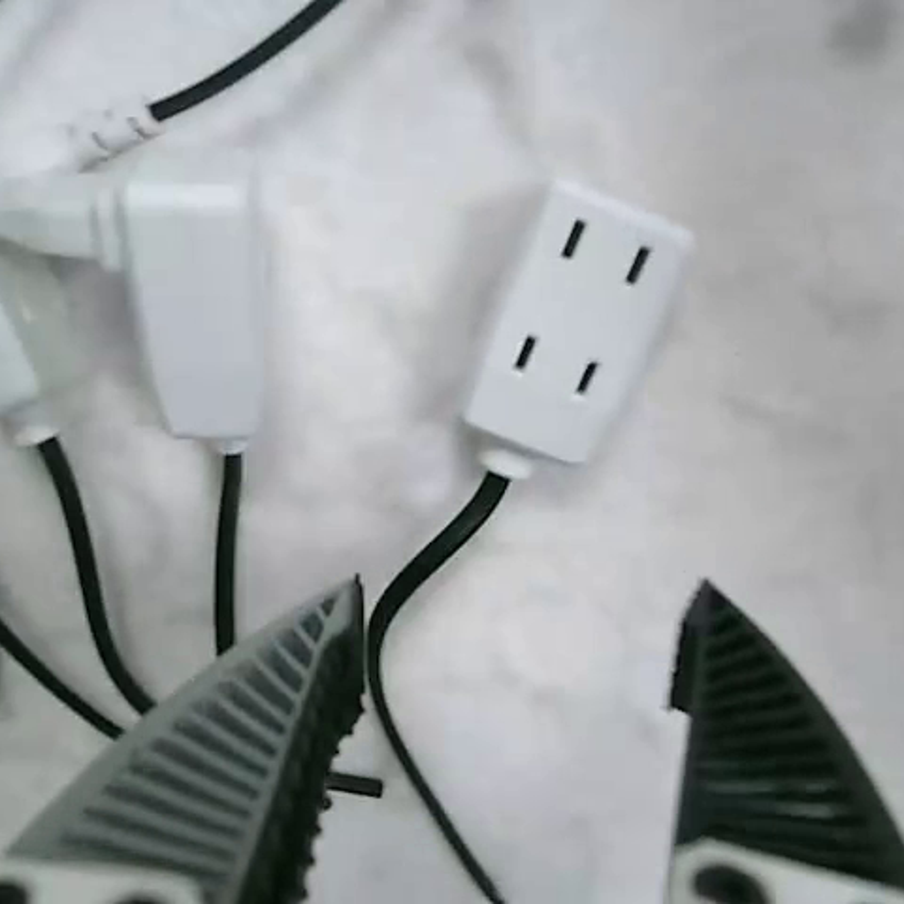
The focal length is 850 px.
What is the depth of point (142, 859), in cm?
7.9
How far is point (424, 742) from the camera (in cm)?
20.1
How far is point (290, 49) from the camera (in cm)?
16.2
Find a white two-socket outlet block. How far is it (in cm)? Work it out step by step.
Location: (599, 264)
Edges: (529, 452), (624, 206)
Span in pixels = sqrt((624 - 529)^2 + (452 - 206)^2) = 264 px
Physical span: about 4.7 cm
Depth = focal length * physical span / span in pixels = 850 * 4.7 / 264 = 15.1 cm
